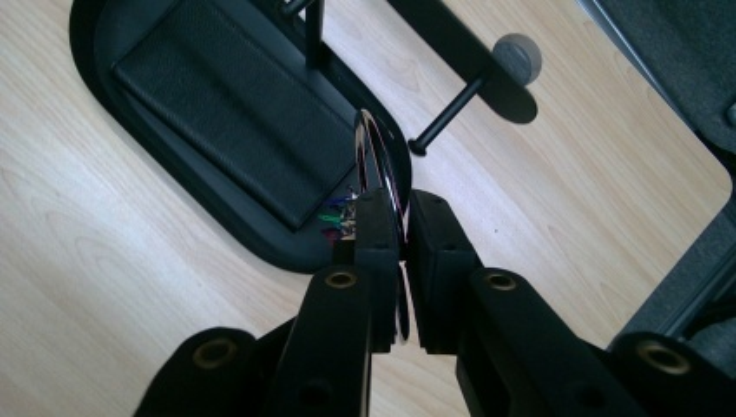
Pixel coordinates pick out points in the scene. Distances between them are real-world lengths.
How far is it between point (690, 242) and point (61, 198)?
1.862 feet

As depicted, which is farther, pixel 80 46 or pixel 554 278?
pixel 554 278

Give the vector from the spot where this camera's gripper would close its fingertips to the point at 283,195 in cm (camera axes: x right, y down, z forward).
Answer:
(-7.9, -1.7, 20.4)

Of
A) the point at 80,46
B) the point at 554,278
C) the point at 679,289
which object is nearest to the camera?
the point at 80,46

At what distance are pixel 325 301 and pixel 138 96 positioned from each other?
30.4cm

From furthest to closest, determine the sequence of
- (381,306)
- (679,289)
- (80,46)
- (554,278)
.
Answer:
(679,289) > (554,278) > (80,46) > (381,306)

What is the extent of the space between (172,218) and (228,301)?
82 millimetres

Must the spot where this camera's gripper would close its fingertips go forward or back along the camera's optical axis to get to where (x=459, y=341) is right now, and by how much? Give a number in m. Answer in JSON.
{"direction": "back", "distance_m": 0.032}

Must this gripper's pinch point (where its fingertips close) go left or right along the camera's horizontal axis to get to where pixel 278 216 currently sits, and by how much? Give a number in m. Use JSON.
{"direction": "left", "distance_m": 0.083}

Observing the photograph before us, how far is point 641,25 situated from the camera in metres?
1.124

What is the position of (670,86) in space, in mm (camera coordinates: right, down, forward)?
(921, -371, 1136)

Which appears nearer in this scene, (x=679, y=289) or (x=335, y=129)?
(x=335, y=129)

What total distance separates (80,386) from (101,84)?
0.239 meters

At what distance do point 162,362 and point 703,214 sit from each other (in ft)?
1.707

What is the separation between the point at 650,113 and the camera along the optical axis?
0.368 m

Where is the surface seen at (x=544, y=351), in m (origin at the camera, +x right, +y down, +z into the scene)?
(0.026, 0.021, 0.054)

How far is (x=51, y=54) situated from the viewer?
294 millimetres

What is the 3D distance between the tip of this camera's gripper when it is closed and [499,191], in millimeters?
258

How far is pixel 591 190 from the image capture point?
358 millimetres

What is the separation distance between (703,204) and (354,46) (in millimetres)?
376

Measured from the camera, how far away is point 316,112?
1.053 ft

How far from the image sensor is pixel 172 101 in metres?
0.301

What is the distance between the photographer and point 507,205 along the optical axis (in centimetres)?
34.5

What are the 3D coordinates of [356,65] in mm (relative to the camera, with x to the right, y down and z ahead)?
(-9, -124, 328)

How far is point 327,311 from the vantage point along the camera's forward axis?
0.064m

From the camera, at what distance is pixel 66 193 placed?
29.5 centimetres

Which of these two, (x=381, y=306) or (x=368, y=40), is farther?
(x=368, y=40)
